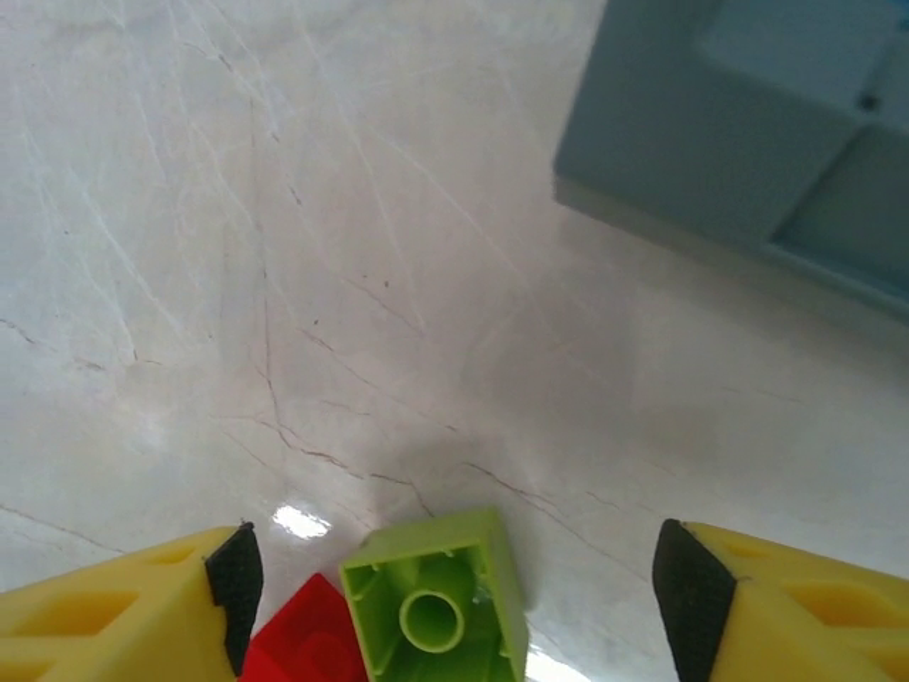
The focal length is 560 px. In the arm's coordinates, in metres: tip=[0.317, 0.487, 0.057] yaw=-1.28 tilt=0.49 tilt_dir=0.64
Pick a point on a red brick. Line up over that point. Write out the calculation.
Red brick: pixel (306, 647)
Spot straight below the gripper: (486, 491)
Offset right in the picture ≈ -0.036 m
Offset up in the picture ≈ -0.030 m
Picture right, in the arm's axes = (cos(yaw), sin(yaw)) = (cos(-1.28), sin(-1.28)) = (0.287, -0.958)
Picture up, in the arm's axes = (-sin(yaw), cos(yaw)) = (0.958, 0.287)
Move = offset right × picture right + offset up × picture up = -0.036 × (0.287, -0.958) + (-0.030) × (0.958, 0.287) = (-0.039, 0.026) m
Goal = tip + move = (0.317, 0.487) + (-0.039, 0.026) = (0.278, 0.513) m
Distance to move = √((-0.039)² + 0.026²) = 0.047 m
Lined up before the move (within 0.02 m)? 0.047 ≥ 0.02, so no
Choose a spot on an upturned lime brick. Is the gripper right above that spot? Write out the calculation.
Upturned lime brick: pixel (436, 611)
Spot straight below the gripper: (486, 491)
Offset right in the picture ≈ -0.009 m
Offset up in the picture ≈ -0.023 m
Picture right, in the arm's axes = (cos(yaw), sin(yaw)) = (cos(-1.28), sin(-1.28)) = (0.287, -0.958)
Picture up, in the arm's axes = (-sin(yaw), cos(yaw)) = (0.958, 0.287)
Move = offset right × picture right + offset up × picture up = -0.009 × (0.287, -0.958) + (-0.023) × (0.958, 0.287) = (-0.025, 0.002) m
Goal = tip + move = (0.317, 0.487) + (-0.025, 0.002) = (0.292, 0.489) m
Distance to move = √((-0.025)² + 0.002²) = 0.025 m
Lined up (within 0.02 m)? 0.025 ≥ 0.02, so no
